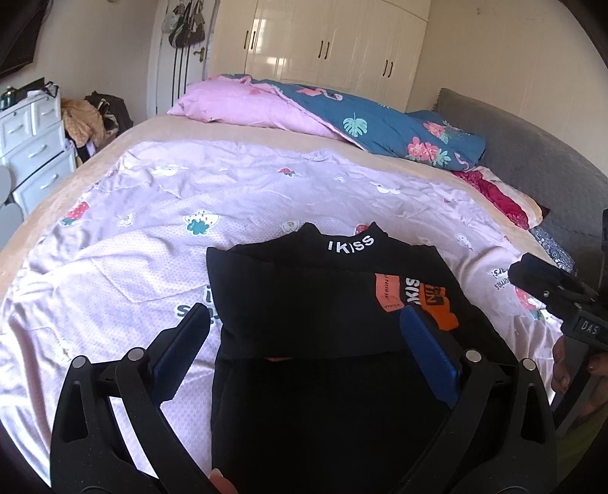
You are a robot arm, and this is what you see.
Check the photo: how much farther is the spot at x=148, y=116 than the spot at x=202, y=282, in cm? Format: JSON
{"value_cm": 214.7}
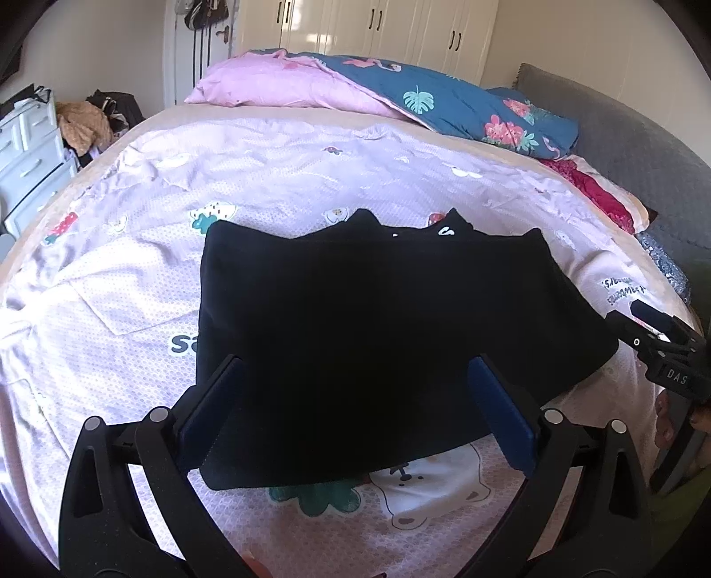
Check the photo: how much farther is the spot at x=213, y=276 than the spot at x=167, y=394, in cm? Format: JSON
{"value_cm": 4.4}
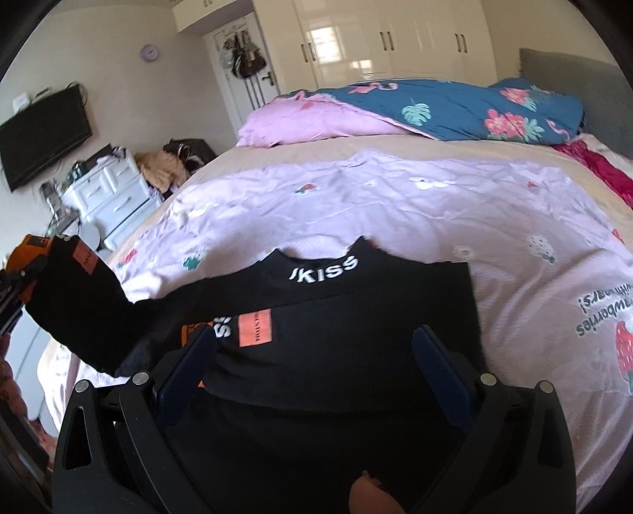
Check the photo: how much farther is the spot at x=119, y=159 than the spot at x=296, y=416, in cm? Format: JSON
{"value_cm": 92.5}
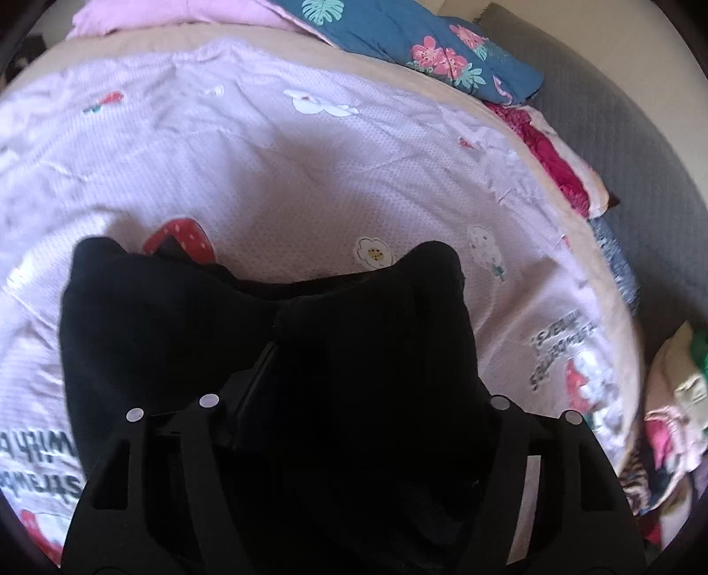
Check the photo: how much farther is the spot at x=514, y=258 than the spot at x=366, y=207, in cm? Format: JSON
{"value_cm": 6.5}
